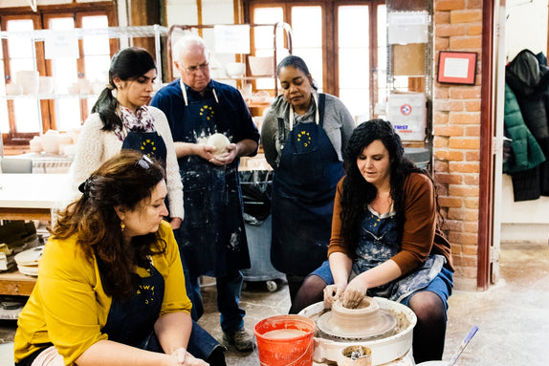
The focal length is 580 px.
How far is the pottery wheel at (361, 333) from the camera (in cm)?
216.2
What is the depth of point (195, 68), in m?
3.33
